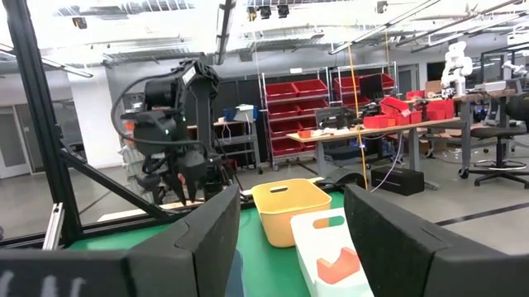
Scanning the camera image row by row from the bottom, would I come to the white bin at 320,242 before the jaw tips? yes
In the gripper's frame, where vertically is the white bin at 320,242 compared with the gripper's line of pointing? down: 23.2 cm
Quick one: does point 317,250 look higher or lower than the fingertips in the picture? lower
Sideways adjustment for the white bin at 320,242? right: 7.7 cm
